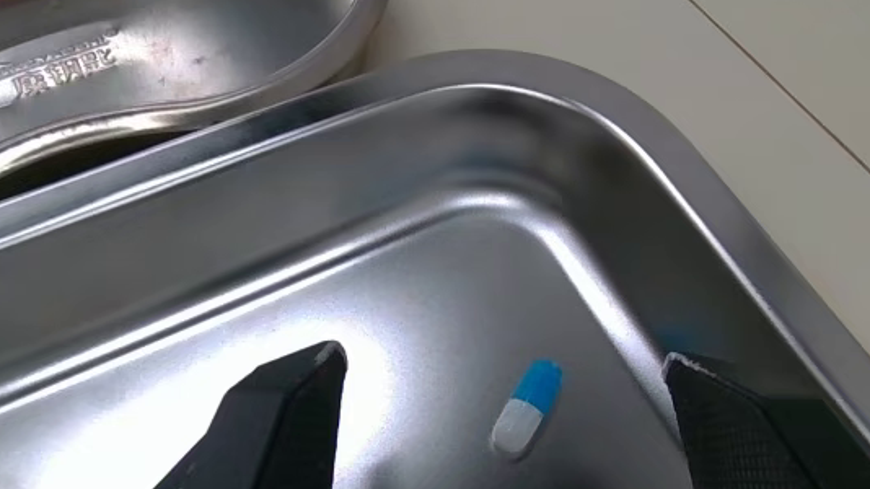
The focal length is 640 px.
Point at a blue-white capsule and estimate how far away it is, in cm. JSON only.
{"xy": [531, 401], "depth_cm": 13.1}
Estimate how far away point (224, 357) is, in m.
0.13
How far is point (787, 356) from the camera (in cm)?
11.2
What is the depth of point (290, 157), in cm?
12.7
